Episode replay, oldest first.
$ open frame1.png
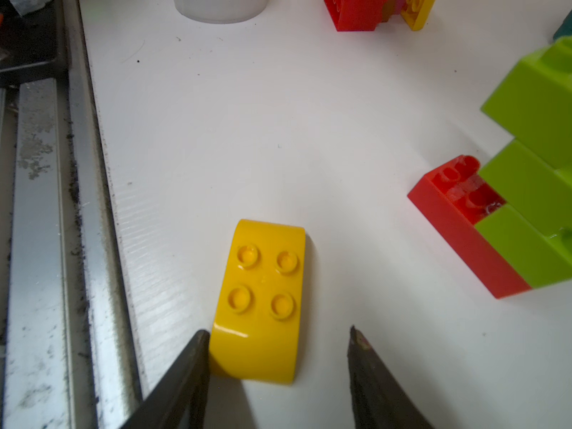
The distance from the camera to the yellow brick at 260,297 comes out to 9.4 cm.
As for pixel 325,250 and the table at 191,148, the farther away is the table at 191,148.
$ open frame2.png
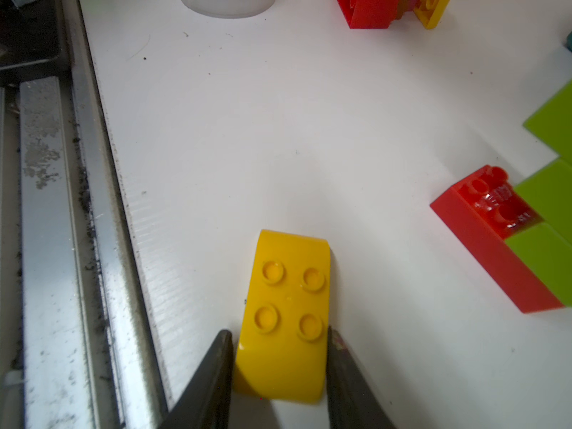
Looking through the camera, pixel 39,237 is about 11.2 cm away.
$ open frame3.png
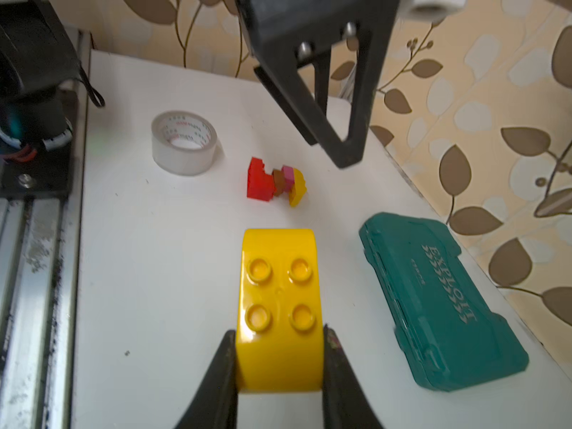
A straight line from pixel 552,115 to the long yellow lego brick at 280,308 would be 68.8 cm long.
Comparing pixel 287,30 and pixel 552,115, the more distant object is pixel 552,115.
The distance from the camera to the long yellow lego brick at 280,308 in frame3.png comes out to 9.1 cm.
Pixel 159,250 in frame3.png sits 29.7 cm from the camera.
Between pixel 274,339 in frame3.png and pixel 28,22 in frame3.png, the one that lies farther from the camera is pixel 28,22 in frame3.png.
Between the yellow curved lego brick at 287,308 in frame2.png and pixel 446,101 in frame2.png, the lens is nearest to the yellow curved lego brick at 287,308 in frame2.png.
